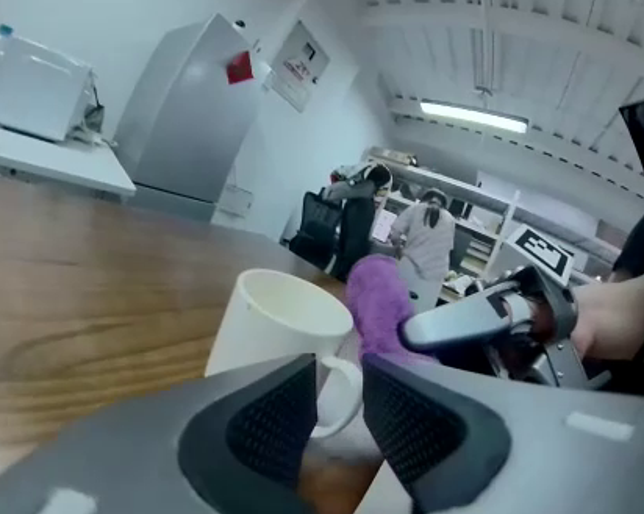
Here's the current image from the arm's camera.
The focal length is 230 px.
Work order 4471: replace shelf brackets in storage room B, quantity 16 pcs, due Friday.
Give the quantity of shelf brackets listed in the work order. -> 16 pcs
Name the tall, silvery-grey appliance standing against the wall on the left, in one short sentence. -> It is a refrigerator.
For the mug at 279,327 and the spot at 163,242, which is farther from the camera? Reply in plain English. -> In terms of distance to the camera, between the mug at 279,327 and the spot at 163,242 the larger belongs to the spot at 163,242.
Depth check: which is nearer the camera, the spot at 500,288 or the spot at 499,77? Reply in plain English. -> In this photo, of the spot at 500,288 and the spot at 499,77, the one closer to the camera is the spot at 500,288.
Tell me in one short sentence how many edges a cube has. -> A cube has twelve edges.
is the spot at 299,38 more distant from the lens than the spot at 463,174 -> no
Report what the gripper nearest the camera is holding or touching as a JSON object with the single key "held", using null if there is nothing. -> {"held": "handle of a white mug"}
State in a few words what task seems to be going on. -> Wiping a cup with a cloth
